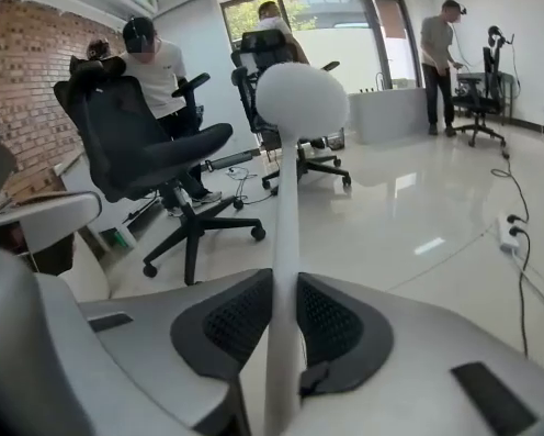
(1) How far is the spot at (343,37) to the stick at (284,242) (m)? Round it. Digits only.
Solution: 3.5
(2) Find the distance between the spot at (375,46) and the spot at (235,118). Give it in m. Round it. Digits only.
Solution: 2.8
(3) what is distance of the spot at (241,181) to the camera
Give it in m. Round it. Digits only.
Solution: 1.6
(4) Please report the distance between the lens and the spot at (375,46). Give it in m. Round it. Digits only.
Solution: 1.6
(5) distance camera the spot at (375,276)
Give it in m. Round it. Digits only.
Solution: 0.5
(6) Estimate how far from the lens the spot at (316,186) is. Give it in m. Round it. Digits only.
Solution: 1.1
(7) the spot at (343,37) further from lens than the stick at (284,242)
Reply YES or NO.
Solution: YES
